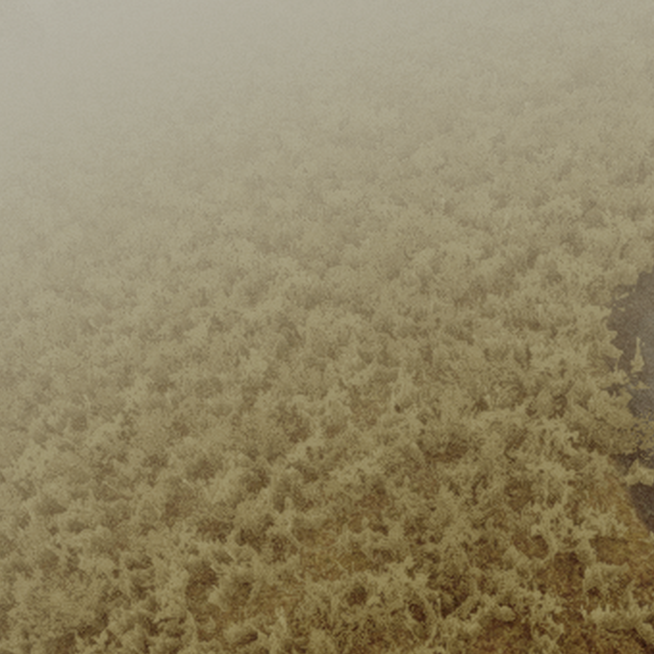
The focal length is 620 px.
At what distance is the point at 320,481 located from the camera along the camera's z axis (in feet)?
23.6

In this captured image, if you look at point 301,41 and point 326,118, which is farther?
point 301,41

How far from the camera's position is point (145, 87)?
18.8m

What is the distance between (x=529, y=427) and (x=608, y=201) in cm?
470

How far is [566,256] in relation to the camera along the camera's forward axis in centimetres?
840

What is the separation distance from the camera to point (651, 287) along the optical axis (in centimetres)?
872

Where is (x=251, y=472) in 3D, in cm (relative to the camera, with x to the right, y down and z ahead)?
(-91, 170, 720)

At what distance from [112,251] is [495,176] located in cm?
727

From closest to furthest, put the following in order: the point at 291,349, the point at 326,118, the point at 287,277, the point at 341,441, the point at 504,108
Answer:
the point at 341,441 < the point at 291,349 < the point at 287,277 < the point at 504,108 < the point at 326,118

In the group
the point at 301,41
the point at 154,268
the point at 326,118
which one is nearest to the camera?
the point at 154,268

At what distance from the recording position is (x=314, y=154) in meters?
13.1

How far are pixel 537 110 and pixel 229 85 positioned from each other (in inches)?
358

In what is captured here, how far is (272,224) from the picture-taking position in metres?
11.1

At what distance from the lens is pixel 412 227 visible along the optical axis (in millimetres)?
9895

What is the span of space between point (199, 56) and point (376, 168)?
10.3 meters

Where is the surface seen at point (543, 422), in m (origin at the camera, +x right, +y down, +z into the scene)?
(2.29, 1.01, 6.82)

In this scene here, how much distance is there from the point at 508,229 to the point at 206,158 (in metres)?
7.34

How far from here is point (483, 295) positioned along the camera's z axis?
9.18 metres

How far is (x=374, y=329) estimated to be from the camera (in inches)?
328

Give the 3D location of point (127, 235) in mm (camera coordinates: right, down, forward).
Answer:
(-3740, -1715, 11209)

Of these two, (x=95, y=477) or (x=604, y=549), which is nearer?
(x=604, y=549)

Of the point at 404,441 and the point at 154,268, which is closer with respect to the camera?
the point at 404,441

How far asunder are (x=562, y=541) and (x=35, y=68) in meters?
24.1
